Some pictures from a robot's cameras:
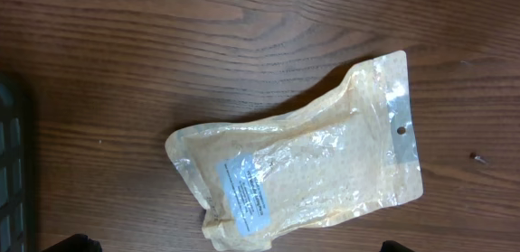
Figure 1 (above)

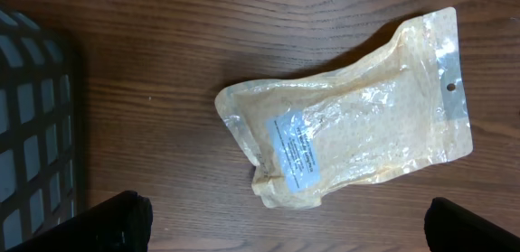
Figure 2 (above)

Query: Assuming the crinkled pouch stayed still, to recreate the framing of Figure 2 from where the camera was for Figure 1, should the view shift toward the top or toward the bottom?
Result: toward the bottom
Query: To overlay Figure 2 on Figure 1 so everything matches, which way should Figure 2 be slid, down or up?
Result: down
